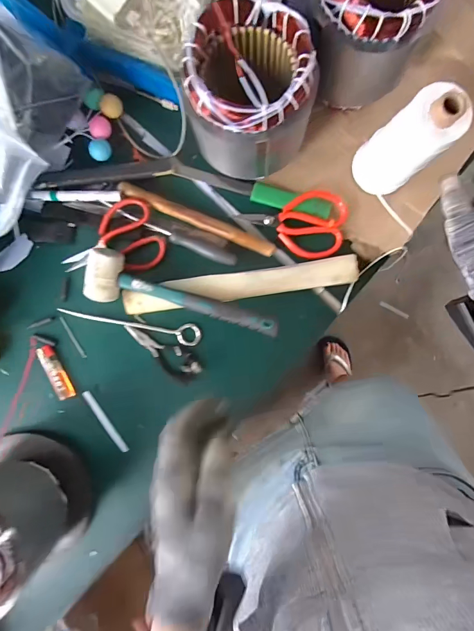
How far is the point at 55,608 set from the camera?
566 millimetres

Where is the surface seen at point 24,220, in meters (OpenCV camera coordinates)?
(-0.333, -0.148, 0.559)

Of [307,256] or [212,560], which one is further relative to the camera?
[307,256]

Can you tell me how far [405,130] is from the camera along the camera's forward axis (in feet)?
1.39

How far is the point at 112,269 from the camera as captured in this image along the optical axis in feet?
1.64

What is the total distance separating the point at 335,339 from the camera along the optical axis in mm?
1231

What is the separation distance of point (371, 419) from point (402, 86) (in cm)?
48.9

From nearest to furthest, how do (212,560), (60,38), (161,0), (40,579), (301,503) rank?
(212,560)
(301,503)
(161,0)
(60,38)
(40,579)

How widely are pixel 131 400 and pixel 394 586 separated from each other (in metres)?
0.58

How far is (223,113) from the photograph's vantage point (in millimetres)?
387

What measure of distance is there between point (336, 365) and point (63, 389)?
899mm

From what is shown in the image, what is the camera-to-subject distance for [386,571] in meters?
0.24

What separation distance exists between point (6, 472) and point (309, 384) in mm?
967

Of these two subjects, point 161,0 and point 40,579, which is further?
point 40,579

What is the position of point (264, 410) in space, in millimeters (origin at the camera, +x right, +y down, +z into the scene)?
(101, 342, 1286)

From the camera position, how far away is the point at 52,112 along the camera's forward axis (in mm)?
441

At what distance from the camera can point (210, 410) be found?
0.30m

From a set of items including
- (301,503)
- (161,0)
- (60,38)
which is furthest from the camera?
(60,38)

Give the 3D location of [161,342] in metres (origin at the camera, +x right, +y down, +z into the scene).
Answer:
(-0.114, 0.041, 0.541)

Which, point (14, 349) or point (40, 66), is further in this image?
point (14, 349)

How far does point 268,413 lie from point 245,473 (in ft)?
2.32

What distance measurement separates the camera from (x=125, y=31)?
43.3 centimetres

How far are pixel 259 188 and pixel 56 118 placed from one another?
280 millimetres
